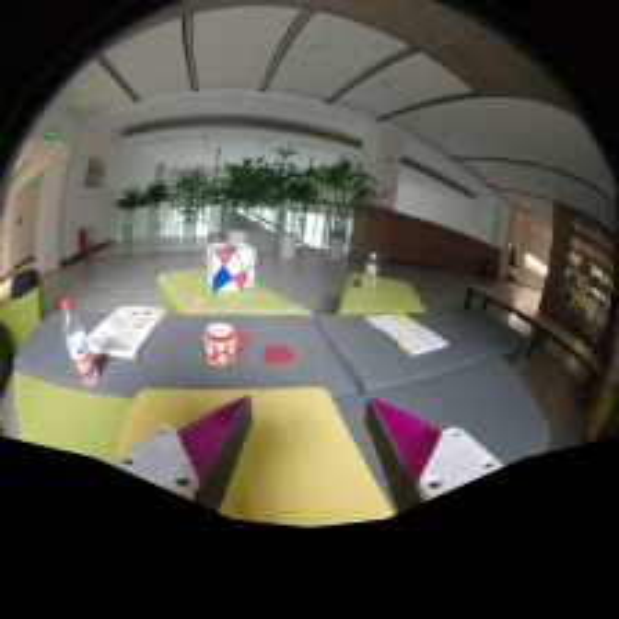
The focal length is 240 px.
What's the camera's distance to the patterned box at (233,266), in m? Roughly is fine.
Approximately 1.08 m.
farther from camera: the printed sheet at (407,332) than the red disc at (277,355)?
yep
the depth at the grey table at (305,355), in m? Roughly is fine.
Roughly 0.72 m from the viewpoint.
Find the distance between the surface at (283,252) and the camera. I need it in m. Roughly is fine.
4.18 m.
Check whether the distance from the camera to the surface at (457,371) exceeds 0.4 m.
yep
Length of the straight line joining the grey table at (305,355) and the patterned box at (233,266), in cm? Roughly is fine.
60 cm or so.
